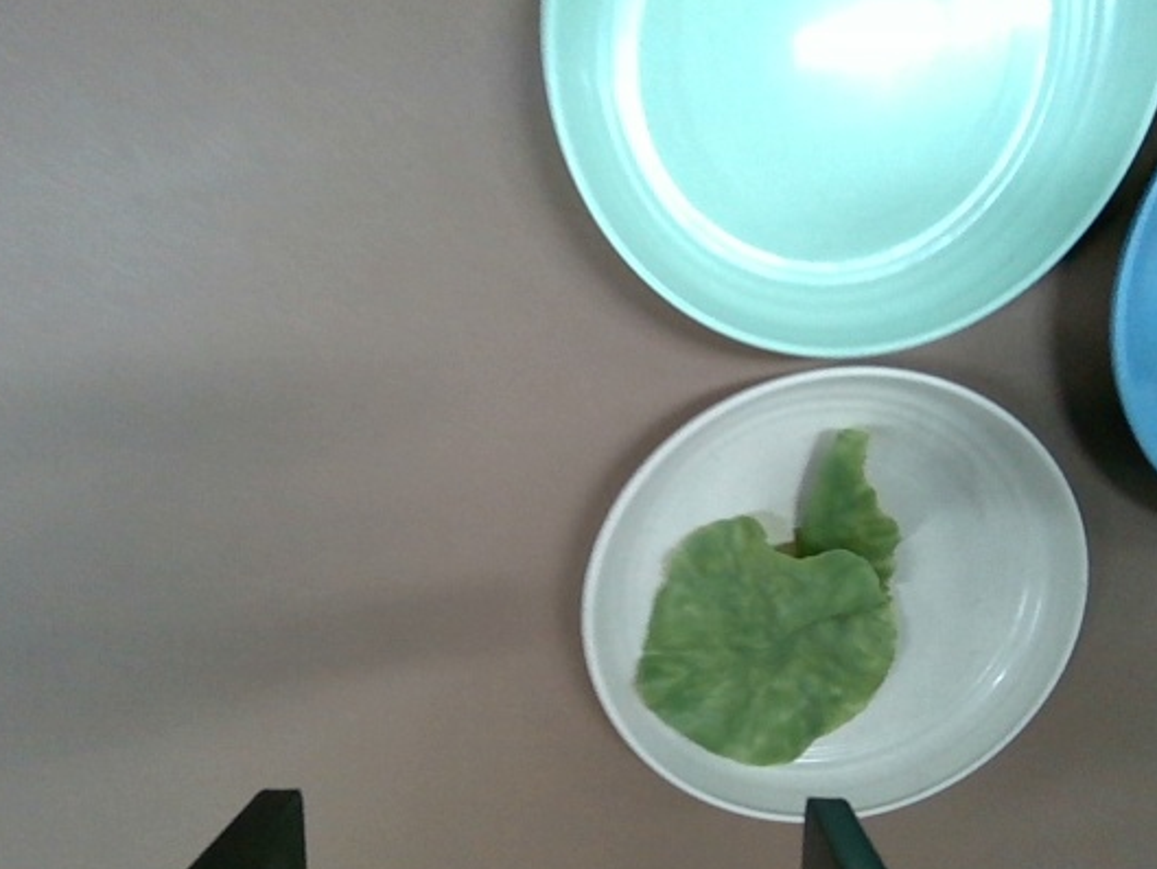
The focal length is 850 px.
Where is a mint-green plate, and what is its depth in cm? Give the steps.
Pixel: (836, 169)
Edge pixels: (571, 169), (1125, 169)
Size in pixels = 1125 − 571 = 554 px
Actual size ≈ 18.0 cm
Distance = focal length × actual size / size in pixels = 850 × 18.0 / 554 = 27.6 cm
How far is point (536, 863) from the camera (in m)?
0.403
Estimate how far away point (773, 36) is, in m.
0.277
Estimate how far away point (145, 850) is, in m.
0.397
